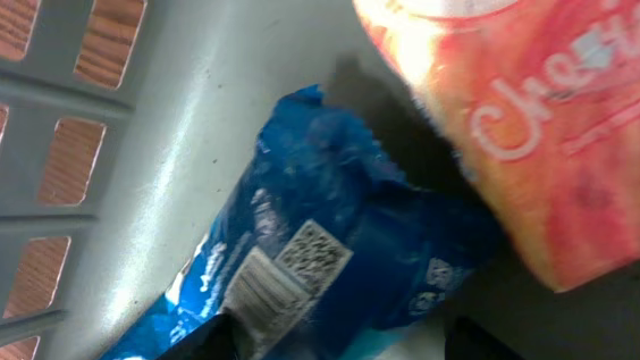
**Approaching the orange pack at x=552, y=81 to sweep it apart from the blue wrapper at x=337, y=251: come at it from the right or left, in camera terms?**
left

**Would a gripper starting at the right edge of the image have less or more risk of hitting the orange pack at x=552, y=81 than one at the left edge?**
more

